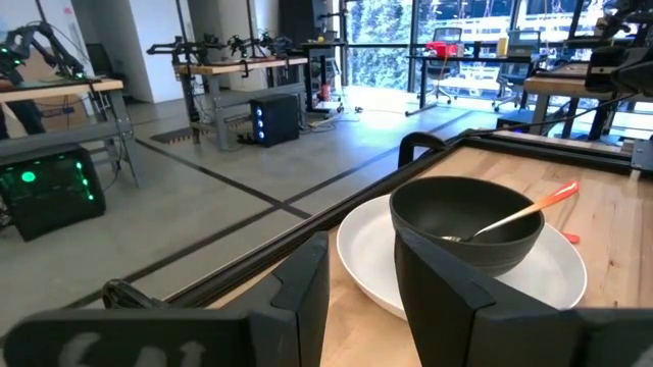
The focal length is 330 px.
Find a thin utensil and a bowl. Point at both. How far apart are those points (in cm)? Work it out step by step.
Thin utensil: at (504, 220), depth ≈ 33.7 cm
Bowl: at (443, 205), depth ≈ 39.0 cm
Offset in the image plane ≈ 4.7 cm
Depth offset = 39.0 - 33.7 = 5.3 cm
Straight-line distance = √(offset in the image plane² + depth offset²) = √(4.7² + 5.3²) = 7.1 cm
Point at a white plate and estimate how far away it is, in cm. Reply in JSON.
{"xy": [549, 274], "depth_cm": 33.8}
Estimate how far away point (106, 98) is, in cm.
227.2
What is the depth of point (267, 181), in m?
2.573
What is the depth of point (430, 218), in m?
0.388
